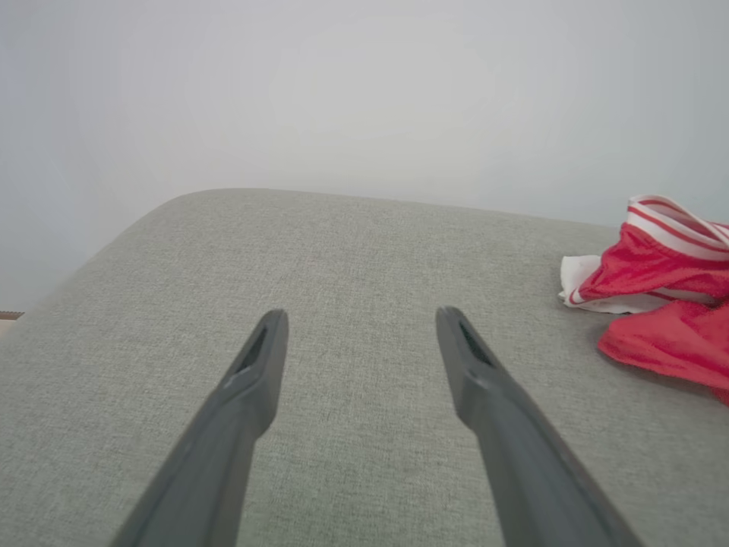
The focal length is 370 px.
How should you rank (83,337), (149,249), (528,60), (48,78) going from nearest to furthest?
1. (83,337)
2. (149,249)
3. (528,60)
4. (48,78)

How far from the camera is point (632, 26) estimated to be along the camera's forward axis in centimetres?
41.2

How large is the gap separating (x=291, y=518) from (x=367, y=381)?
7.9 cm

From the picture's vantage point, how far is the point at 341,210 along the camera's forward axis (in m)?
0.415

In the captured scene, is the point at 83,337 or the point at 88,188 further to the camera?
the point at 88,188

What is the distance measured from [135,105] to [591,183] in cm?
68.7

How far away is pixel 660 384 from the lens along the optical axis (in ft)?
0.725

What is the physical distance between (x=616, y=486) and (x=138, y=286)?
1.128ft

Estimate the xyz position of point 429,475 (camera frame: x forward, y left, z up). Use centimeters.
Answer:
(18.6, -3.2, -10.0)

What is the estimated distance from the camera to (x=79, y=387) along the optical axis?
22.7cm

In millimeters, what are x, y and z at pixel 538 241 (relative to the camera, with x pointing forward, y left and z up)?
(352, -163, 30)

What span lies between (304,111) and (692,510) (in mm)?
546

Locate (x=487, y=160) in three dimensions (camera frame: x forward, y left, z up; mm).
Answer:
(531, -175, 161)

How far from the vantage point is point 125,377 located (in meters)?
0.232

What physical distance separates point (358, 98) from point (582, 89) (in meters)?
0.287

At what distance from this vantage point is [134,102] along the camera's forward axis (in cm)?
55.0

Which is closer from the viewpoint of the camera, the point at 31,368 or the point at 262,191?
the point at 31,368

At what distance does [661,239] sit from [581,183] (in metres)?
0.343

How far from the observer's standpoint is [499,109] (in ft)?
1.598

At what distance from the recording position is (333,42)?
465 mm

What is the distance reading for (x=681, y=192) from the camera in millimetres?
521

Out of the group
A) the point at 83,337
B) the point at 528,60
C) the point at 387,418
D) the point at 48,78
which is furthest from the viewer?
the point at 48,78

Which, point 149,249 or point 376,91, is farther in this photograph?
point 376,91
